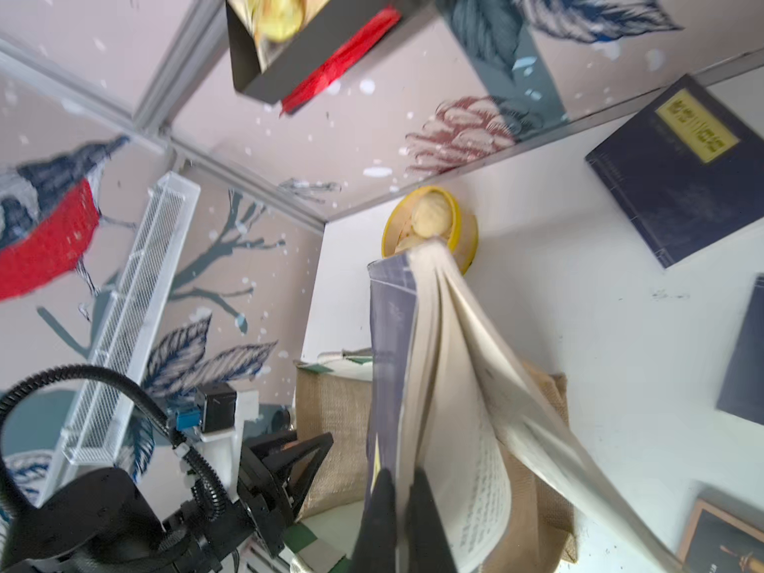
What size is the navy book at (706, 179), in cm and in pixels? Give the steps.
True size ≈ 17.9 cm
Edges: (651, 103), (740, 227)
Size in pixels = √((740 - 651)² + (227 - 103)²) = 153 px
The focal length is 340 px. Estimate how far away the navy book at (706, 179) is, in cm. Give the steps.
Depth = focal length · true size / size in pixels = 340 · 17.9 / 153 = 39.8 cm
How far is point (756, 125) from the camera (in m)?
0.366
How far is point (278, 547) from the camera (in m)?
0.299
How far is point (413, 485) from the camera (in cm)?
8.5
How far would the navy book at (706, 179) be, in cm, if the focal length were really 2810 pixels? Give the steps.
Depth = focal length · true size / size in pixels = 2810 · 17.9 / 153 = 328.8 cm
